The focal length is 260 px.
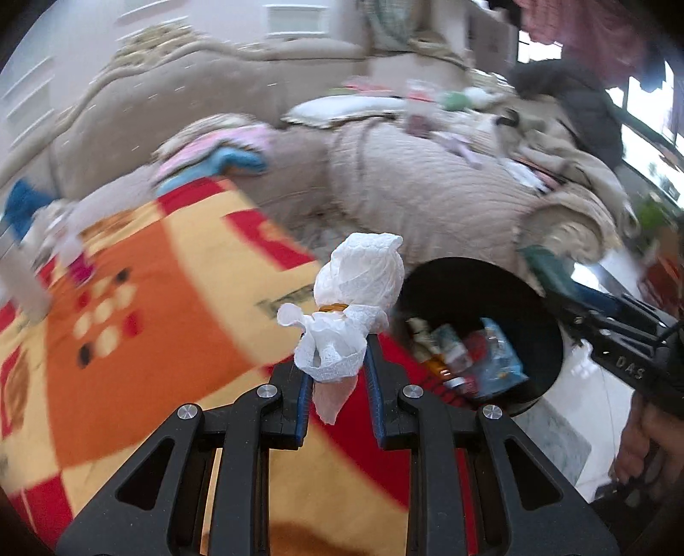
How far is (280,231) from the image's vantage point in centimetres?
32.7

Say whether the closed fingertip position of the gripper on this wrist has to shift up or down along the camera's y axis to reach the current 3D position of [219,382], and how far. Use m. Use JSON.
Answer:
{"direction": "down", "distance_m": 0.041}

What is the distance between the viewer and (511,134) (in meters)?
0.77

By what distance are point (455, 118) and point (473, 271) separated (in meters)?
0.99

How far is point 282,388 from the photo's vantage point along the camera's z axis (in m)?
0.08

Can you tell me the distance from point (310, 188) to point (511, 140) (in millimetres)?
895

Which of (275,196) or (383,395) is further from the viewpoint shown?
(275,196)

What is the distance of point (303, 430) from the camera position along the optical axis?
71 mm

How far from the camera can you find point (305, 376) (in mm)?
88

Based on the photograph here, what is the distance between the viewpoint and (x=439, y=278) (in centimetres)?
31.4

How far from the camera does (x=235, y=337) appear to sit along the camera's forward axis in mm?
201

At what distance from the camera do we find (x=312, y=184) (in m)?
1.10

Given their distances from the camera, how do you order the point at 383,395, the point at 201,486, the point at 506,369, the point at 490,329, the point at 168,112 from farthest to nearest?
1. the point at 168,112
2. the point at 490,329
3. the point at 506,369
4. the point at 383,395
5. the point at 201,486

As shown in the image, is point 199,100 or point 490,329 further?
point 199,100

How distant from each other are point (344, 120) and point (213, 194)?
1.00m

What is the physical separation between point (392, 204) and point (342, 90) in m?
1.05

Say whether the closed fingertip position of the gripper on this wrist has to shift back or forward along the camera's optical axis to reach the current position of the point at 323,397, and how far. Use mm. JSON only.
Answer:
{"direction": "back", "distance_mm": 21}

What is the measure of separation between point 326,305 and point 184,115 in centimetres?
151.3

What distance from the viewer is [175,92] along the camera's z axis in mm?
925

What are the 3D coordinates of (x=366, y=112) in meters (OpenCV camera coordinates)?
(0.148, -0.886, 1.192)

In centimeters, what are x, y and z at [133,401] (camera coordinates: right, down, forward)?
(-17.1, 10.2, 15.2)

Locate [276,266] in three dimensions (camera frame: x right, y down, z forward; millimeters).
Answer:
(-63, -13, 267)

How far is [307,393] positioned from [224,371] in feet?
0.41

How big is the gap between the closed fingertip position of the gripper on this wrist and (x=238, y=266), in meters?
0.18

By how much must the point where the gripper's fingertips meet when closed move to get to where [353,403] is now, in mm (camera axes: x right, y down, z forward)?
(11, 47, 31)

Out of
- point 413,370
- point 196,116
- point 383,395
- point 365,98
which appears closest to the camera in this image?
point 383,395

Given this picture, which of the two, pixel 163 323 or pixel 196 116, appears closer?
pixel 163 323
